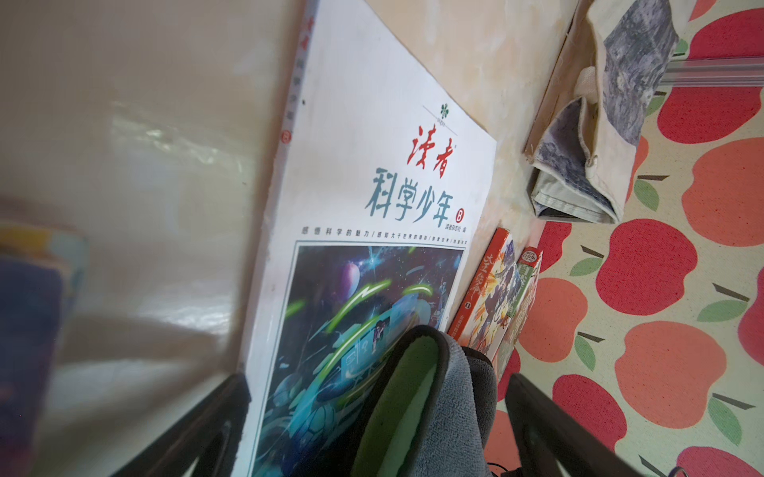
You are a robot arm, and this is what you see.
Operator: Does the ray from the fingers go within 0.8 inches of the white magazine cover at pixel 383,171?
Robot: No.
